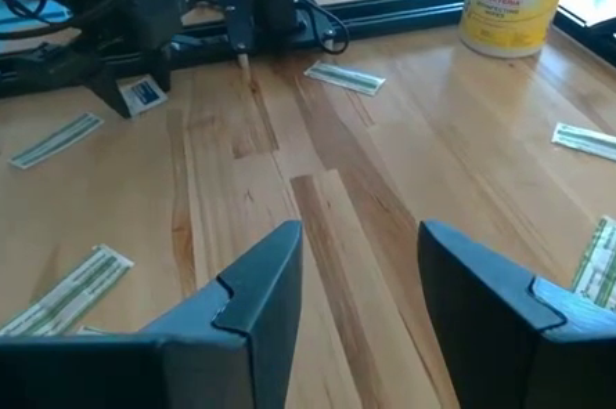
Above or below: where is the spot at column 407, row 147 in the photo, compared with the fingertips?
above
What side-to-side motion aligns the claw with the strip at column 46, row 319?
left 20.2cm
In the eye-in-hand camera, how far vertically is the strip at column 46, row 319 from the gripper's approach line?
down 15.3cm
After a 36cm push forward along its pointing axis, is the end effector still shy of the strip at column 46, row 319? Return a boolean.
false
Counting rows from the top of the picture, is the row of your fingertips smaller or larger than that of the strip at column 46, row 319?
smaller
